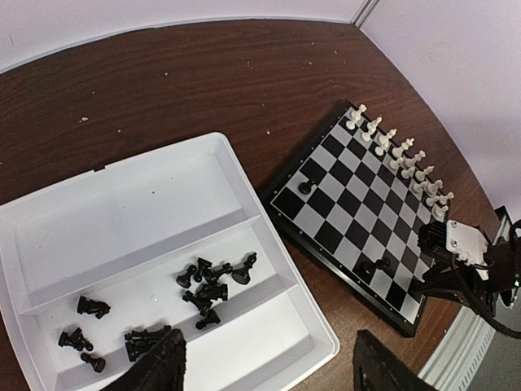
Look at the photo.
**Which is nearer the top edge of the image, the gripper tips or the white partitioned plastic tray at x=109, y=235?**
the white partitioned plastic tray at x=109, y=235

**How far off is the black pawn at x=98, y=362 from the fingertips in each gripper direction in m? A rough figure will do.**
left by 0.16 / down by 0.12 / forward by 0.05

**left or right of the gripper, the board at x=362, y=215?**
right

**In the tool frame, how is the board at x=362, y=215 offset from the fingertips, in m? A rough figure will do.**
right by 0.12 / down by 0.07 / forward by 0.25

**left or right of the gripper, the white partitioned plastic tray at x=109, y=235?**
left

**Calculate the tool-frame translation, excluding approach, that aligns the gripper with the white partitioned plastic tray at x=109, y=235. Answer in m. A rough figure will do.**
left by 0.16 / down by 0.04

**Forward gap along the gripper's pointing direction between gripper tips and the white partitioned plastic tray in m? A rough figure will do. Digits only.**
0.15

